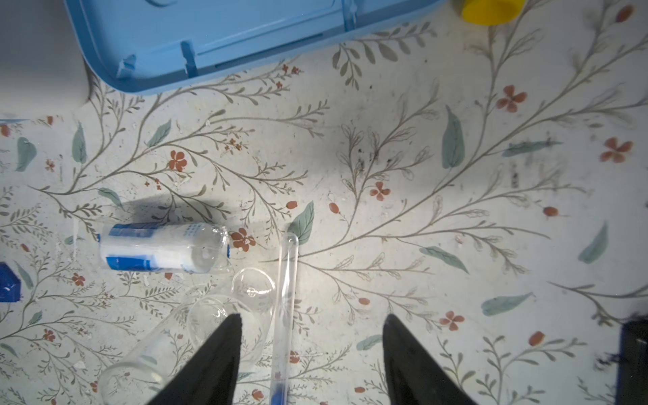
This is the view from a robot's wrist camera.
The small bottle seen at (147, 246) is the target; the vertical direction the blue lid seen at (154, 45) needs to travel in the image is down.
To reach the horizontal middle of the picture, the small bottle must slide right.
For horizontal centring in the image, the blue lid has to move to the right.
